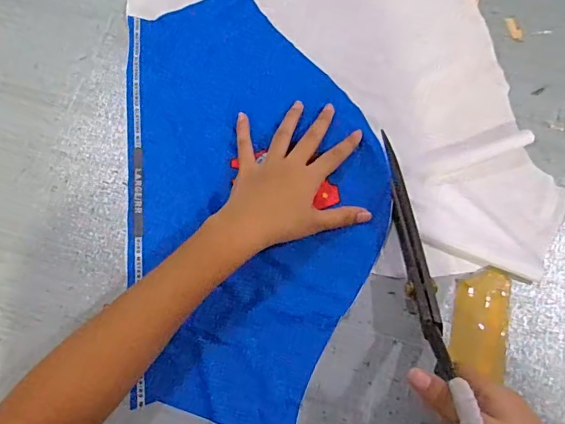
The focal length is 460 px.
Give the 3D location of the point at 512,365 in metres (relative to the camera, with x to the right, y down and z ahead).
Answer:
(0.194, 0.130, 0.404)

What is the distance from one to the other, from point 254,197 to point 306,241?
0.223ft

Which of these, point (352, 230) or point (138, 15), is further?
point (138, 15)

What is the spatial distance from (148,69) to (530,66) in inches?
15.57

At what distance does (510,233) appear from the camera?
442 mm

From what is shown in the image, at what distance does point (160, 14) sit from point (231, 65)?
96 mm

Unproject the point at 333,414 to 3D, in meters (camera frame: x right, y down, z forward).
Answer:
(0.040, 0.163, 0.376)

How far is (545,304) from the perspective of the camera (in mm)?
425

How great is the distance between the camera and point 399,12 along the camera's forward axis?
49.4cm

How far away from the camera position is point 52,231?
40.3 cm

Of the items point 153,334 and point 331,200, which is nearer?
point 153,334

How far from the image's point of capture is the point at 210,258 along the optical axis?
0.350m

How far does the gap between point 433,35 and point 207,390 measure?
41.3 cm

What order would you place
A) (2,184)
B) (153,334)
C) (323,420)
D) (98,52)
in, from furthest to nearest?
(98,52), (2,184), (323,420), (153,334)

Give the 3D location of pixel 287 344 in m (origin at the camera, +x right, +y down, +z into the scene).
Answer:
(0.004, 0.112, 0.391)

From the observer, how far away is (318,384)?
1.254 ft

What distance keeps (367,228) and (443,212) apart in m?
0.075

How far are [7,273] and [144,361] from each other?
6.28 inches

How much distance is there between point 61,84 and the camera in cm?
44.3

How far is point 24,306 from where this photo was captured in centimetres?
38.4

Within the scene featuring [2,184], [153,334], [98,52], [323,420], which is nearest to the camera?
[153,334]

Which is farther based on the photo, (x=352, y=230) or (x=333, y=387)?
(x=352, y=230)

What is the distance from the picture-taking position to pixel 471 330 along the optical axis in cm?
40.8
